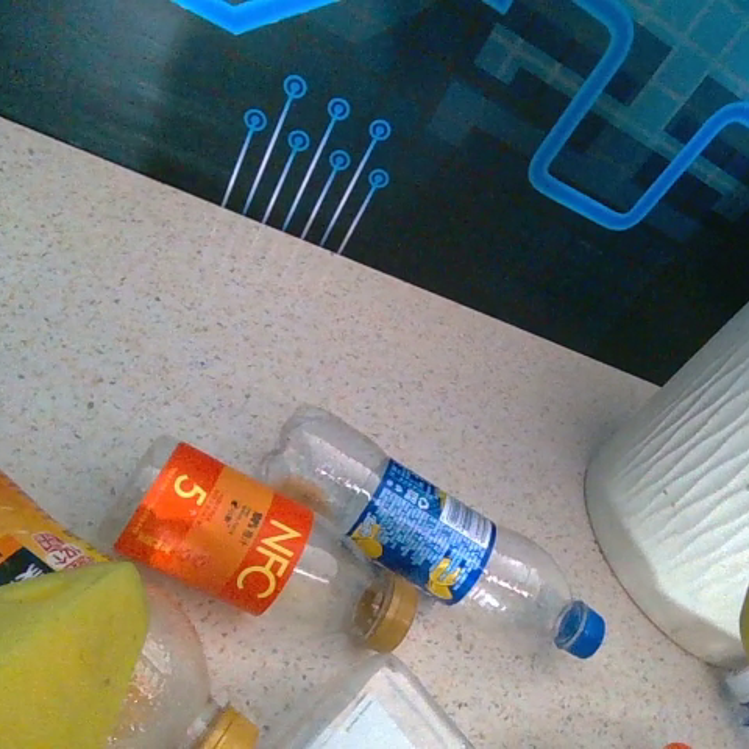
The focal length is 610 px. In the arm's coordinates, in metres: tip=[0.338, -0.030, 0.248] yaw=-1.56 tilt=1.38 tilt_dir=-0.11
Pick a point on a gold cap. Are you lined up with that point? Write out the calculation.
Gold cap: pixel (237, 726)
Spot straight below the gripper: below the picture
Error right in the picture ≈ 0.020 m
Error up in the picture ≈ 0.042 m
Picture right, in the arm's axes = (cos(yaw), sin(yaw)) = (cos(-1.56), sin(-1.56)) = (0.011, -1.000)
Picture up, in the arm's axes = (-sin(yaw), cos(yaw)) = (1.000, 0.011)
Move = error right * picture right + error up * picture up = 0.020 * (0.011, -1.000) + 0.042 * (1.000, 0.011) = (0.042, -0.020) m
Target = tip + move = (0.338, -0.030) + (0.042, -0.020) = (0.380, -0.050) m
Length of the move = sqrt(0.042^2 + (-0.020)^2) = 0.047 m
Lined up (within 0.02 m)? 0.047 >= 0.02, so no
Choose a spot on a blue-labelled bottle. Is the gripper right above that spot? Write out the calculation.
Blue-labelled bottle: pixel (481, 568)
Spot straight below the gripper: below the picture
Error right in the picture ≈ 0.133 m
Error up in the picture ≈ 0.144 m
Picture right, in the arm's axes = (cos(yaw), sin(yaw)) = (cos(-1.56), sin(-1.56)) = (0.011, -1.000)
Picture up, in the arm's axes = (-sin(yaw), cos(yaw)) = (1.000, 0.011)
Move = error right * picture right + error up * picture up = 0.133 * (0.011, -1.000) + 0.144 * (1.000, 0.011) = (0.145, -0.131) m
Target = tip + move = (0.338, -0.030) + (0.145, -0.131) = (0.483, -0.161) m
Length of the move = sqrt(0.145^2 + (-0.131)^2) = 0.195 m
Lined up (within 0.02 m)? 0.195 >= 0.02, so no
